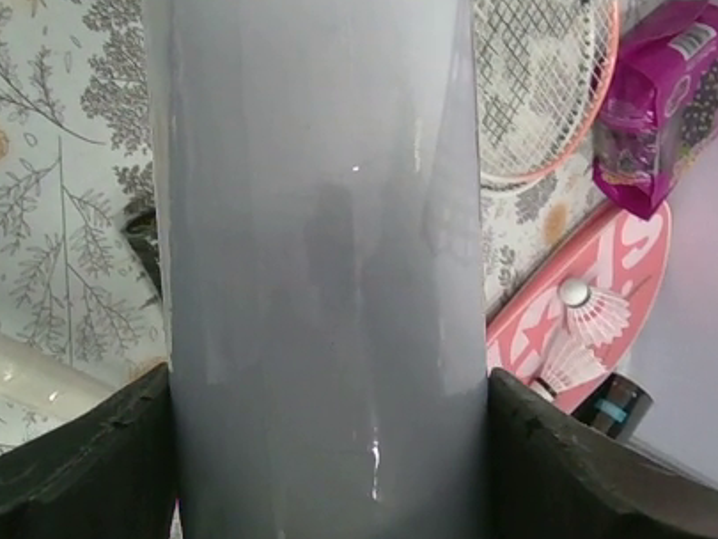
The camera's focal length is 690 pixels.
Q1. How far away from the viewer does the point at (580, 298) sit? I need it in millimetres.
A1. Somewhere near 670 millimetres.

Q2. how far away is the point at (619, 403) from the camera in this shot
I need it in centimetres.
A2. I'd say 83.4 centimetres.

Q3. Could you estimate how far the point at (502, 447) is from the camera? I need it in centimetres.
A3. 12.5 centimetres or so.

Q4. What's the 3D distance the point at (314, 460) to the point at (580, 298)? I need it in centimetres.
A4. 60.2 centimetres

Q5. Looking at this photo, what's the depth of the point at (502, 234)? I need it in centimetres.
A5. 61.9 centimetres or so.

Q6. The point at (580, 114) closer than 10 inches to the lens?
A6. No

